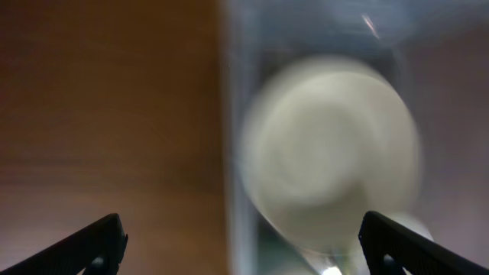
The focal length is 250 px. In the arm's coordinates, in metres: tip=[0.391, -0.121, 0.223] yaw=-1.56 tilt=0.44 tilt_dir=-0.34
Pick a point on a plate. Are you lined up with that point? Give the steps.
Plate: at (328, 153)
Going straight down, the gripper lands at: (215, 156)
Offset right in the picture ~ 0.142 m
Offset up in the picture ~ 0.005 m
Picture right, in the arm's axes = (cos(yaw), sin(yaw)) = (cos(-1.56), sin(-1.56)) = (0.011, -1.000)
Picture up, in the arm's axes = (-sin(yaw), cos(yaw)) = (1.000, 0.011)
Move = offset right * picture right + offset up * picture up = 0.142 * (0.011, -1.000) + 0.005 * (1.000, 0.011) = (0.007, -0.142) m
New position = tip + move = (0.391, -0.121) + (0.007, -0.142) = (0.398, -0.263) m
Length of the move = sqrt(0.007**2 + (-0.142)**2) = 0.142 m
Lined up (within 0.02 m)? 0.142 >= 0.02, so no
